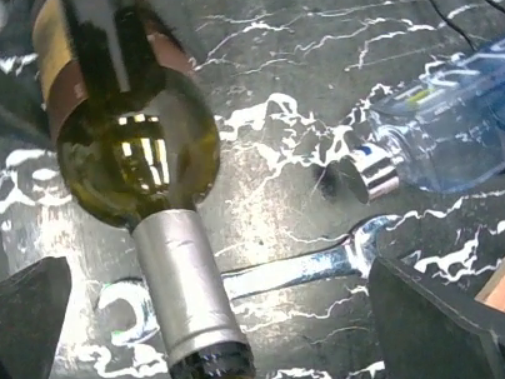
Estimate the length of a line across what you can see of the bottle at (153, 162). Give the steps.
Actual size ≈ 6.6 cm
Edge pixels: (76, 199), (217, 133)
Size in pixels = √((217 − 76)² + (199 − 133)²) = 156 px
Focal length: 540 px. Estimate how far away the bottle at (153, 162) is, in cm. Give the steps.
Distance from the camera = focal length × actual size / size in pixels = 540 × 6.6 / 156 = 22.8 cm
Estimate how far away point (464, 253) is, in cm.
39.3
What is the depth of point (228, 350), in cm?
17.3
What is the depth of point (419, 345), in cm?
11.1
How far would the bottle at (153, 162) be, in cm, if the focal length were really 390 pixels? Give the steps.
Distance from the camera = focal length × actual size / size in pixels = 390 × 6.6 / 156 = 16.5 cm
